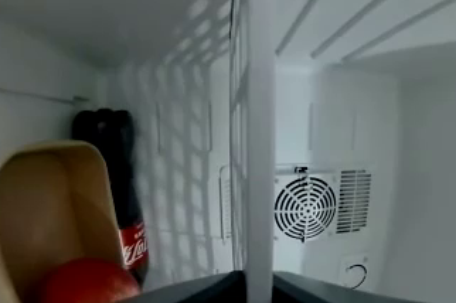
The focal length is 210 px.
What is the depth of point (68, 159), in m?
0.149
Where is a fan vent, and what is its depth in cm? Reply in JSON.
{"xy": [305, 204], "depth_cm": 25.4}
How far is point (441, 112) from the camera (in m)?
0.189
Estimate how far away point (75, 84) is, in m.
0.171
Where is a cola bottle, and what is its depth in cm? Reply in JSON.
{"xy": [106, 128], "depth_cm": 17.3}
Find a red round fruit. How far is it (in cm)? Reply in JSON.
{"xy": [78, 276], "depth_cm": 10.5}
